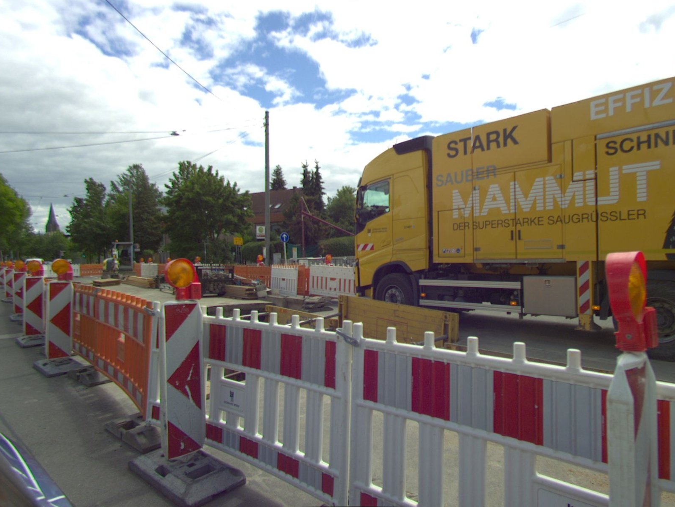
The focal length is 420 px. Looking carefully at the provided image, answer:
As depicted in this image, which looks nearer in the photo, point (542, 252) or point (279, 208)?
point (542, 252)

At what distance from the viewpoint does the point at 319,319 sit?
32.0 ft

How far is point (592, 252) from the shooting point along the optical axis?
5.94 m

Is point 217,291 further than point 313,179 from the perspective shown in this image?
No

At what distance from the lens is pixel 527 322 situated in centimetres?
841

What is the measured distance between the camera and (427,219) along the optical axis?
8.15 m

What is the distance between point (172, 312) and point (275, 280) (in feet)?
15.8

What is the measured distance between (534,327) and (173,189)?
156 ft

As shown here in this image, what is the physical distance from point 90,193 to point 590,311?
88468 mm

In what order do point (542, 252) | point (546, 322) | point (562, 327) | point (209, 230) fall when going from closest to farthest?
point (542, 252), point (562, 327), point (546, 322), point (209, 230)

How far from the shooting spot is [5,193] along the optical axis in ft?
132

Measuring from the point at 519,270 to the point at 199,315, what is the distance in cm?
744

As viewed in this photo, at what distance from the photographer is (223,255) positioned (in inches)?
1744

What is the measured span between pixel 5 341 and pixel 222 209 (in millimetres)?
35305

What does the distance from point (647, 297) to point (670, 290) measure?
17cm

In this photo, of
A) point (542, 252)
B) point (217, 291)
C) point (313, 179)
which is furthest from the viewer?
point (313, 179)

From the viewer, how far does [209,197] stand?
44394mm

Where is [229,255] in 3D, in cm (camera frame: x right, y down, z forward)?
(-1129, 19, 4463)

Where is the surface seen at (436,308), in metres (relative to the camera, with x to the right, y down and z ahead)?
(1.90, 1.02, 7.98)

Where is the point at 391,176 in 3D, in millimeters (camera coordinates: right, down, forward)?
(1139, -1585, 8851)

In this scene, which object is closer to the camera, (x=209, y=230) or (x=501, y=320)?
(x=501, y=320)

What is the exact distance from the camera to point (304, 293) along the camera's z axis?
44.1 ft

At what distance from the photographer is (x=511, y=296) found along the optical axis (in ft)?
23.9
